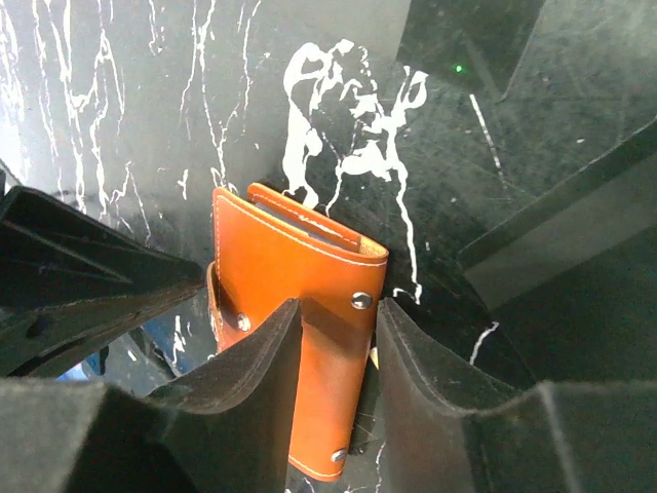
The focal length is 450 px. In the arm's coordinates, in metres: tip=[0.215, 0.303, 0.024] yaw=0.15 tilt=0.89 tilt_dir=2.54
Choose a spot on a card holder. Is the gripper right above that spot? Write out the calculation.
Card holder: pixel (290, 254)
Going straight down, the gripper lands at: (338, 308)
Error right in the image ≈ -0.018 m
Error up in the image ≈ 0.016 m
Image right, in the arm's axes = (cos(yaw), sin(yaw)) = (cos(0.15), sin(0.15)) = (0.989, 0.149)
Image up, in the arm's axes = (-sin(yaw), cos(yaw)) = (-0.149, 0.989)
Move = error right × image right + error up × image up = -0.018 × (0.989, 0.149) + 0.016 × (-0.149, 0.989) = (-0.020, 0.013) m
Target = tip + move = (0.215, 0.303) + (-0.020, 0.013) = (0.195, 0.316) m
Length of the move = √((-0.020)² + 0.013²) = 0.024 m
Lined up (within 0.02 m)? 0.024 ≥ 0.02, so no
